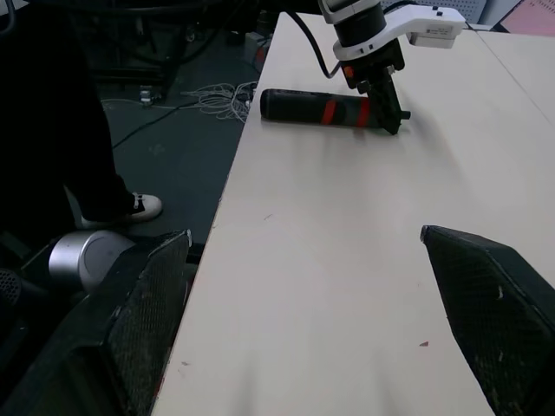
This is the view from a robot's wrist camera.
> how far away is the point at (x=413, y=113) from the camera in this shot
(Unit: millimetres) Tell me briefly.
The point at (x=413, y=113) appears at a camera distance of 418 millimetres.
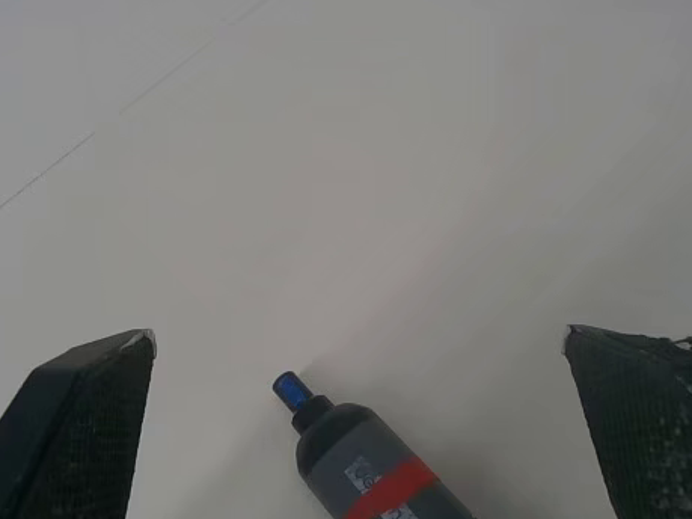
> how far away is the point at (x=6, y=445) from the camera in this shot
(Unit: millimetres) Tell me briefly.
The point at (x=6, y=445) appears at a camera distance of 60 millimetres.
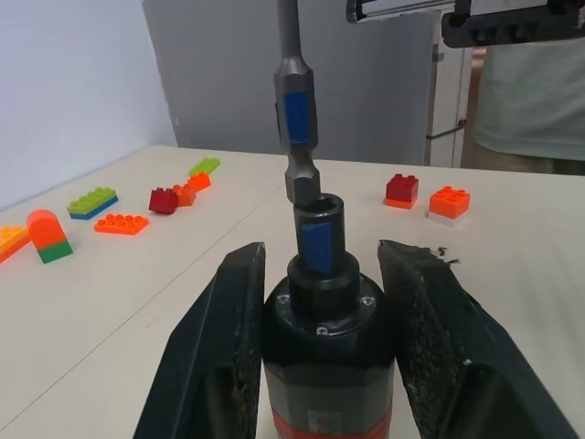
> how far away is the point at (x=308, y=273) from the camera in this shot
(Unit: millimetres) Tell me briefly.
The point at (x=308, y=273) appears at a camera distance of 78 millimetres.
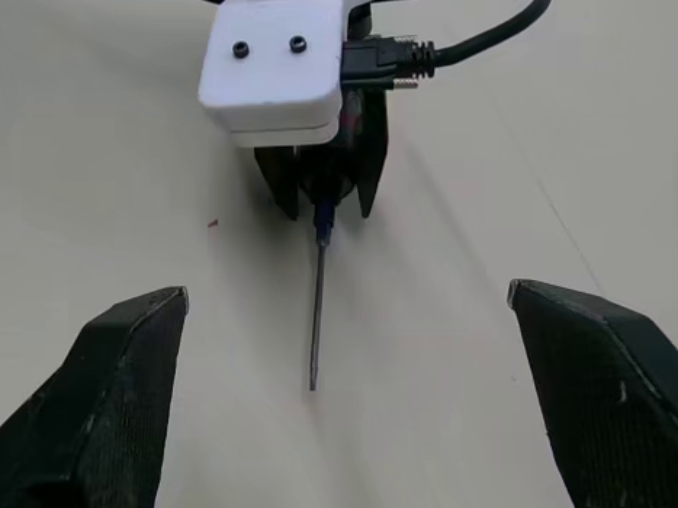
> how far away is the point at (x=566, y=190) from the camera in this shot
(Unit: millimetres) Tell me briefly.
The point at (x=566, y=190) appears at a camera distance of 381 millimetres.
